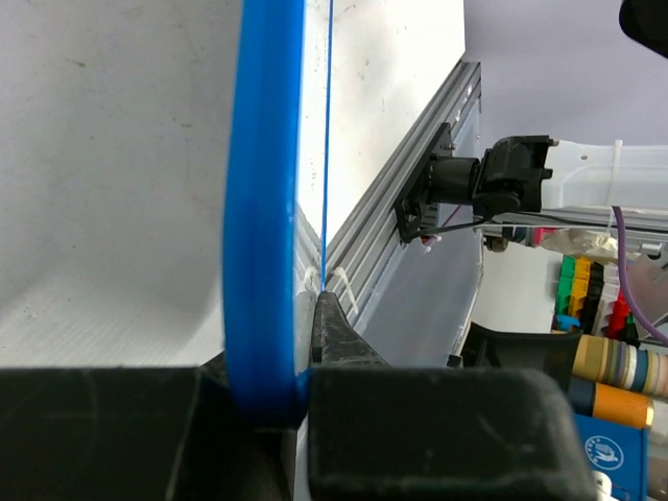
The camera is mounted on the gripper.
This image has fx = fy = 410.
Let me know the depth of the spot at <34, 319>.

167 millimeters.

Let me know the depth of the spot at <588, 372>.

1981 millimeters.

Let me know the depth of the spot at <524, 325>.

2564 millimeters.

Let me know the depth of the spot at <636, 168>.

403 millimeters.

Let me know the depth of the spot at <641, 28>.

275 millimeters.

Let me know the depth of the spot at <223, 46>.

230 millimeters.

